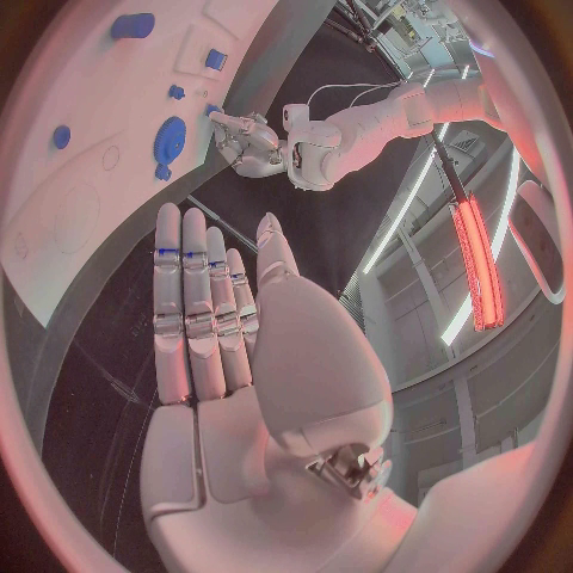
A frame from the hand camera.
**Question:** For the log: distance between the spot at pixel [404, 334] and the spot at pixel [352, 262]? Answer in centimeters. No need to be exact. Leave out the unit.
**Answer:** 190

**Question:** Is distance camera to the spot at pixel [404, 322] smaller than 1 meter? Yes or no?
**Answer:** No

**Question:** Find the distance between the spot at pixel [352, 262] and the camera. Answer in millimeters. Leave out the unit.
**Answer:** 1330

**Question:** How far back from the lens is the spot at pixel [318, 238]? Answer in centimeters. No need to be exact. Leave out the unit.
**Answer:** 120

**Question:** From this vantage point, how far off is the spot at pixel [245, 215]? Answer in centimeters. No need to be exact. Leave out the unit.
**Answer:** 107

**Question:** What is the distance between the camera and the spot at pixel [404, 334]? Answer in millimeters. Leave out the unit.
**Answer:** 2218

